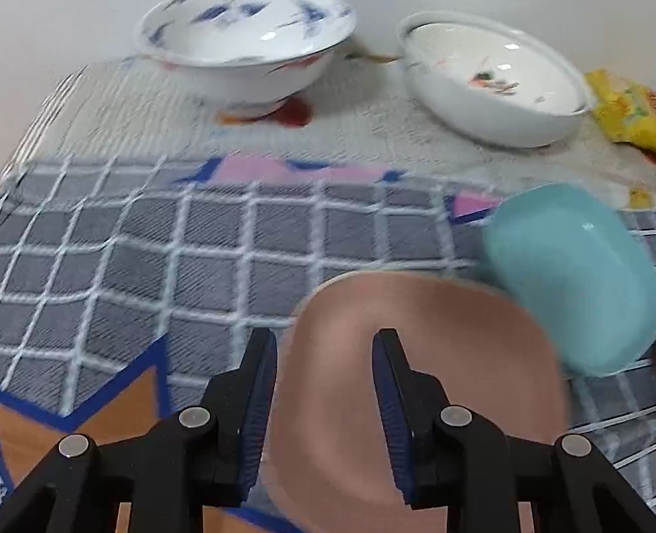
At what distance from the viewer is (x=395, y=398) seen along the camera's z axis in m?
0.095

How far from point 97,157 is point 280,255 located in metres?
0.183

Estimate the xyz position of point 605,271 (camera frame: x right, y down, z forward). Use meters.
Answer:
(0.215, 0.007, 0.262)

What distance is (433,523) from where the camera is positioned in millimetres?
162

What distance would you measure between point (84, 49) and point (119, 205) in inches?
10.96

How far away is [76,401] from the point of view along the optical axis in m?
0.165

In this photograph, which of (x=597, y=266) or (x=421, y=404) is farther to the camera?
(x=597, y=266)

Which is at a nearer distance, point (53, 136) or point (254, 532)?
point (254, 532)

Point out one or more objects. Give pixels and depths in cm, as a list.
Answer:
- teal square plate (575,275): 25.9 cm
- pink square plate (484,362): 20.1 cm
- checked cloth (100,255): 21.8 cm

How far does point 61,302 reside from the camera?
199mm

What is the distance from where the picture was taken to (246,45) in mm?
353

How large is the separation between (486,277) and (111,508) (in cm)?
24.2

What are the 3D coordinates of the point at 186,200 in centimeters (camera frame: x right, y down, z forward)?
(-9.1, -4.2, 24.8)

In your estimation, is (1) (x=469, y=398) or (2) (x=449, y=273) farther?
(2) (x=449, y=273)

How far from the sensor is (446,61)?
379 millimetres

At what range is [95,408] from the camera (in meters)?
0.168

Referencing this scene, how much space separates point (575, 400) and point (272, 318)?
0.191 m

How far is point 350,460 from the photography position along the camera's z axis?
0.183 m
